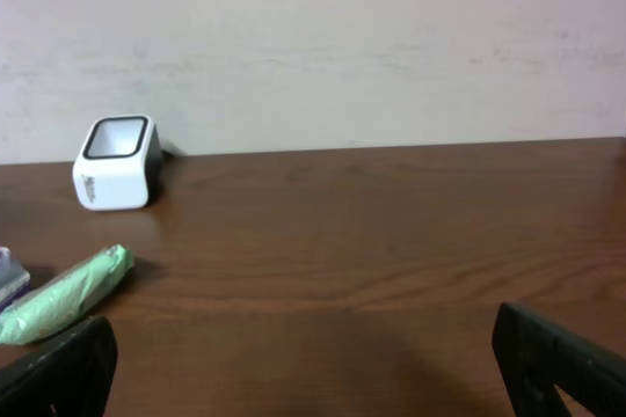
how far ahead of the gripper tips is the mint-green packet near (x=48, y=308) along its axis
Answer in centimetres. 15.6 cm
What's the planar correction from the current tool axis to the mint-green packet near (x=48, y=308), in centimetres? left by 19.2 cm, then down by 12.0 cm
